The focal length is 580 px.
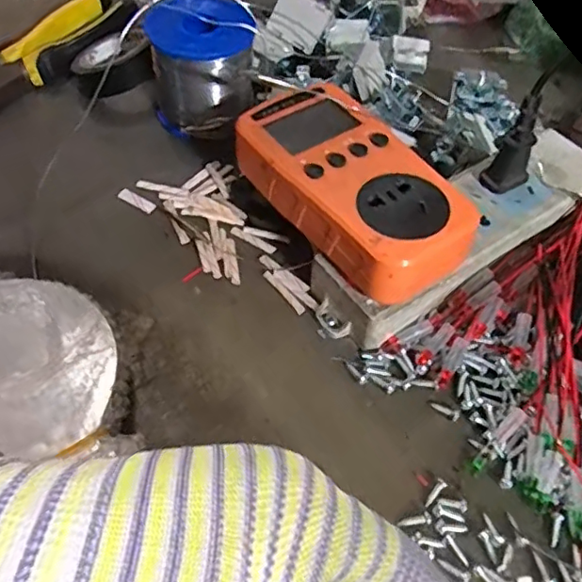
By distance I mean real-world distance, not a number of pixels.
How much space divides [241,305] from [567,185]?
0.20 metres

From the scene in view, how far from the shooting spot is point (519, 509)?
256 millimetres

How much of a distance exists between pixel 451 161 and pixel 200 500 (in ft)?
0.93

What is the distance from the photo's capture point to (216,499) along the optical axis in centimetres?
13.5

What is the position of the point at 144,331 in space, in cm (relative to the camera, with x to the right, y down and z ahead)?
(-7.6, 2.1, 30.1)

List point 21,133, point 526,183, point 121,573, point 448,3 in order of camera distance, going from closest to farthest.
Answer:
point 121,573 < point 526,183 < point 21,133 < point 448,3

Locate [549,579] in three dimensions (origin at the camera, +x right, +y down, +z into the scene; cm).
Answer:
(10.7, 11.9, 23.9)

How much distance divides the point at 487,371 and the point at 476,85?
208mm

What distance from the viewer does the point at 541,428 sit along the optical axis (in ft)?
0.88

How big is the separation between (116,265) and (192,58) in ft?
0.43

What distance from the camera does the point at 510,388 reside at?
285 mm

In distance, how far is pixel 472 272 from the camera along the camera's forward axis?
0.30 m

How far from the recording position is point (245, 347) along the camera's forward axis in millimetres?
299

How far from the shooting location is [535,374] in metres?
0.28

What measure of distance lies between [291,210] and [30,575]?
0.20 m

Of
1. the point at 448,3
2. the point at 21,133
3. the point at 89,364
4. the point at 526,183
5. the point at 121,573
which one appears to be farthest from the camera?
the point at 448,3

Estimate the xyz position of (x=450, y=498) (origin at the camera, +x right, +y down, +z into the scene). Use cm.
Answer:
(7.1, 9.2, 25.7)

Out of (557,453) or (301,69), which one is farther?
(301,69)

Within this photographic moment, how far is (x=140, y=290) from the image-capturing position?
0.31 meters

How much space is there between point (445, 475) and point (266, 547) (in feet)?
0.51

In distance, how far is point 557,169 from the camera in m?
0.34
